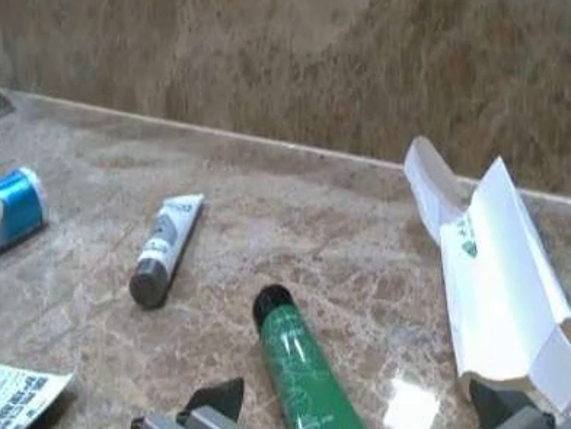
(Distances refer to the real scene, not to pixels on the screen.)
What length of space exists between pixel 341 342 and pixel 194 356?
85mm

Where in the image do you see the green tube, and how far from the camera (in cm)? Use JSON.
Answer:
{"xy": [303, 371], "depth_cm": 22.2}

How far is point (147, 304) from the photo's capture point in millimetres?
314

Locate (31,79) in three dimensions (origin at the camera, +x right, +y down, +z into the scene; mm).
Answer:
(-383, -152, 764)

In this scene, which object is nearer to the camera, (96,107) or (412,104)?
(412,104)

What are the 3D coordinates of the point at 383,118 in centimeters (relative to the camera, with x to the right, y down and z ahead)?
(8.5, -6.2, 40.6)

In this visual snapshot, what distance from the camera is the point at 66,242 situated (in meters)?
0.400

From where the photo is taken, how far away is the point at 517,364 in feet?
0.684

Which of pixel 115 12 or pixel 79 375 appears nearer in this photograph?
pixel 79 375

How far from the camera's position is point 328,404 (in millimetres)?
206

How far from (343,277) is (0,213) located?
275 mm

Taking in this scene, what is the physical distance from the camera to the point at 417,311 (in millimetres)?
272

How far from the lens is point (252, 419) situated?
236 millimetres

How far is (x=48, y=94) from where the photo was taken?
74.4cm

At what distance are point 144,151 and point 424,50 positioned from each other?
30.9 cm

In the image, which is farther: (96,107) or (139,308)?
(96,107)

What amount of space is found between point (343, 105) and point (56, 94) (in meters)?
0.494

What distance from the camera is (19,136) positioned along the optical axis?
0.635 m
